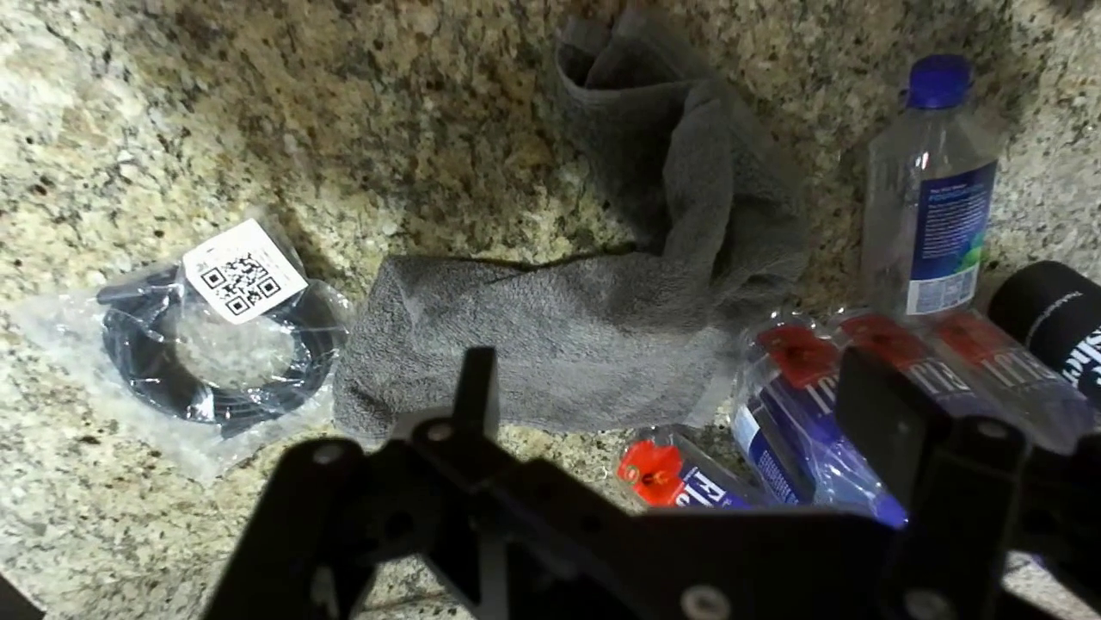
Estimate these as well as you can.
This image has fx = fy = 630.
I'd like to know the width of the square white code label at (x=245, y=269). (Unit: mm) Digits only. 51
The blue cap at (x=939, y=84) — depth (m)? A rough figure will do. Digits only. 0.40
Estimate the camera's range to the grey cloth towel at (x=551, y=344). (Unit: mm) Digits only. 349
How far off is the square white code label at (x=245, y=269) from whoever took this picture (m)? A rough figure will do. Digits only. 0.37
